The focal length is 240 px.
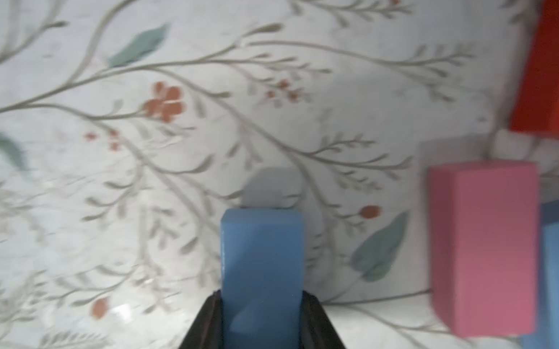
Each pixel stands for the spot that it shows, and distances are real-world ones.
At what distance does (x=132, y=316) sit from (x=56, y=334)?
0.129 feet

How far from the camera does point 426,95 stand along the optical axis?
98 millimetres

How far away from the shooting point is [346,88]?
0.097 metres

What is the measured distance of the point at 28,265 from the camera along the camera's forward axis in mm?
105

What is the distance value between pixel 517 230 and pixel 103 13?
174 millimetres

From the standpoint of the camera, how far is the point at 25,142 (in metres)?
0.097

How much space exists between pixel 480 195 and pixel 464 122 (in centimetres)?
2.8

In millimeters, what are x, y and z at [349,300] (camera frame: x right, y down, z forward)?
(30, 52, 110)

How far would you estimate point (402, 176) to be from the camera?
10.3 centimetres

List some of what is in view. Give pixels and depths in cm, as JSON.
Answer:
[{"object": "light-blue rectangular block", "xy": [261, 251], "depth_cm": 8.5}]

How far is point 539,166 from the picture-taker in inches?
4.09

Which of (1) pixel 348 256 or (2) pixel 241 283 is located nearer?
(2) pixel 241 283

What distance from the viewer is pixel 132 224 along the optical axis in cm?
10.4

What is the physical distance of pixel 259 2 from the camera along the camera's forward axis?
0.092 meters

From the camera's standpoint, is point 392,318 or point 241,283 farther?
point 392,318

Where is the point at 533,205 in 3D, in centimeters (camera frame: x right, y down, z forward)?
(8.9, 1.0, 9.1)
